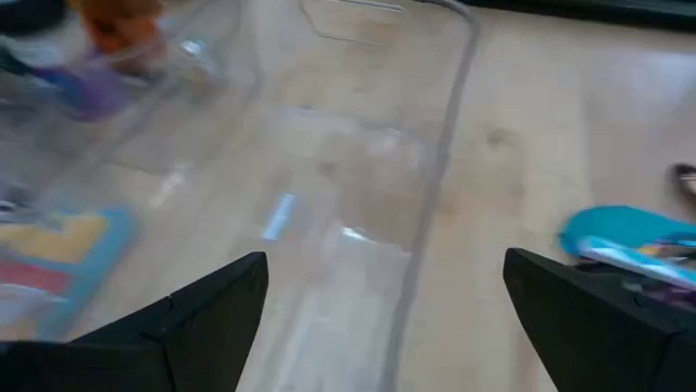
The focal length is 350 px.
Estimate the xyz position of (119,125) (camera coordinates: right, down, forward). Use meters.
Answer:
(-0.195, -0.062, 0.294)

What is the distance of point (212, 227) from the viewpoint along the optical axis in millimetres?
250

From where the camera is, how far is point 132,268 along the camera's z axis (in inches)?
9.15

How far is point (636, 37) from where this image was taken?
0.372m

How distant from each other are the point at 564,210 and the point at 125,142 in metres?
0.355

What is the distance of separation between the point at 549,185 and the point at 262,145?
0.751 feet

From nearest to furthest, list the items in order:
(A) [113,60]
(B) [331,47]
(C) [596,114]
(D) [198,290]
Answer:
(D) [198,290], (A) [113,60], (C) [596,114], (B) [331,47]

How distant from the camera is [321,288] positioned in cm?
22.3

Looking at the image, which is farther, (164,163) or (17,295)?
(164,163)

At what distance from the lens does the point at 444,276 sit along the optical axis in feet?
0.740

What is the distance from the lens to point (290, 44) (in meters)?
0.379

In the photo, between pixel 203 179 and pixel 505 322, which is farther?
pixel 203 179

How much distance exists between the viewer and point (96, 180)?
27.6cm

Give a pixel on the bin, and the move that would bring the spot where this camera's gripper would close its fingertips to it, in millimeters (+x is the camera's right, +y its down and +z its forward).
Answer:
(359, 163), offset (-3, -47, 172)

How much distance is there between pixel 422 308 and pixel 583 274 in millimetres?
139

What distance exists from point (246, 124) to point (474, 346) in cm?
24.7

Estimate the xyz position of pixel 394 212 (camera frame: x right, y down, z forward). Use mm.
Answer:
(31, 10, 254)

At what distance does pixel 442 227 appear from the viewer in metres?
0.246
